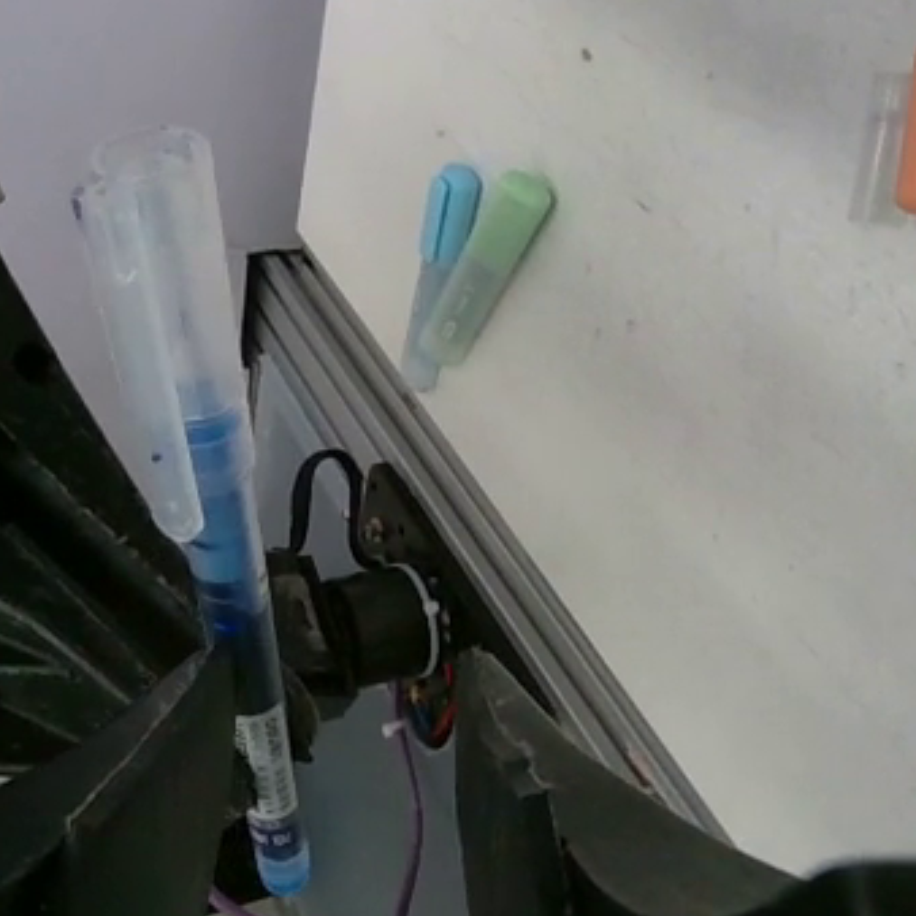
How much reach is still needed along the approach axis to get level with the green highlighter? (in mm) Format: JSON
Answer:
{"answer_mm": 310}
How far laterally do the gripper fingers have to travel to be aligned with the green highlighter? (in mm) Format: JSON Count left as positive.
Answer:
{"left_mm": -58}
